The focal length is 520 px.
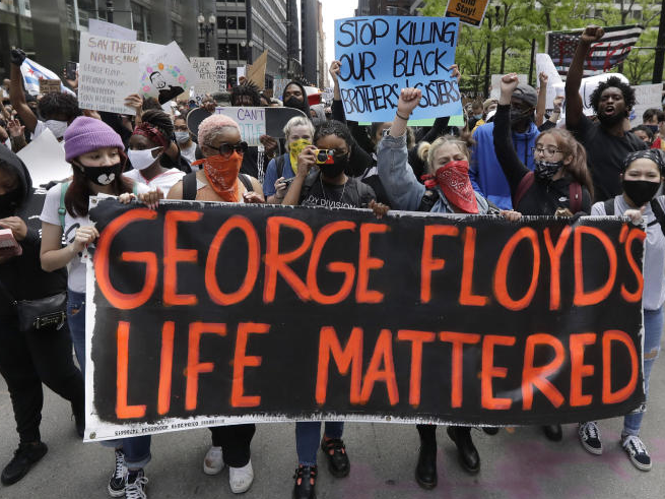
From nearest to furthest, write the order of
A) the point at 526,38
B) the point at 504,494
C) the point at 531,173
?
the point at 504,494 → the point at 531,173 → the point at 526,38

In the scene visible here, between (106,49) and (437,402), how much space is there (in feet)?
16.7

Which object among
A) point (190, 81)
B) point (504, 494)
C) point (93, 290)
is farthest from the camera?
point (190, 81)

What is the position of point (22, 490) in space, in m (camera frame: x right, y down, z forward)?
(-1.75, 1.36, 2.87)

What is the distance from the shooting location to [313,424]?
2812 millimetres

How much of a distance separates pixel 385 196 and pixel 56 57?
22896 millimetres

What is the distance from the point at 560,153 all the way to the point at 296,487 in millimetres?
2444

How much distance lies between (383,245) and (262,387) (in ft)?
3.13

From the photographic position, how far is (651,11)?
3760cm

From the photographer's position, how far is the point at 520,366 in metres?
2.75

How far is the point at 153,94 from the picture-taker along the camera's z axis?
6.68 meters

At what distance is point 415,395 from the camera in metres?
2.70

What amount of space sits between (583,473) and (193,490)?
7.42 feet

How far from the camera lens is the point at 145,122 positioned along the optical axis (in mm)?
4220

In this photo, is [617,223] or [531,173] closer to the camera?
[617,223]

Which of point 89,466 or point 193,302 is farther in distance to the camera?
point 89,466

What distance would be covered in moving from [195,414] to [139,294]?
66cm

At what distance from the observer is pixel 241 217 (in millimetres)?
2605

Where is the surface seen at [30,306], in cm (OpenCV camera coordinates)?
(-164, 31, 276)

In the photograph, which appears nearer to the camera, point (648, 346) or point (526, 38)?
point (648, 346)

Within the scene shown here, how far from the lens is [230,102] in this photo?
783 cm

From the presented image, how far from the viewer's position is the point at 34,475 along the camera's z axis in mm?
2997

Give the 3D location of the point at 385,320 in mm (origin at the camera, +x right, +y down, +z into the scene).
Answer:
(272, 369, 2690)
